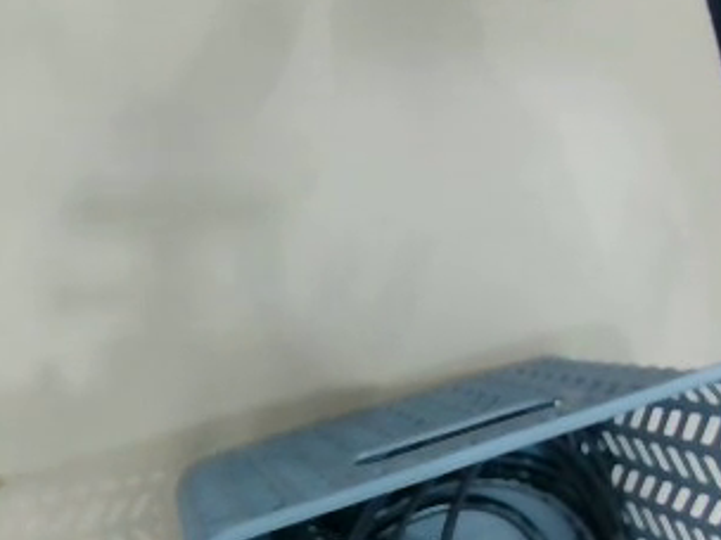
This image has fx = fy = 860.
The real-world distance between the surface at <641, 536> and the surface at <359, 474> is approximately 0.193 meters.
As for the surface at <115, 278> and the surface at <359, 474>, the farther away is the surface at <115, 278>.
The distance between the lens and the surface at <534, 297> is 0.404 meters.
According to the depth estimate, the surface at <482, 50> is 0.395 meters from the camera.
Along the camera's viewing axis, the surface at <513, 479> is 0.392 meters out.
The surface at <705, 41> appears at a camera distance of 0.435 meters.
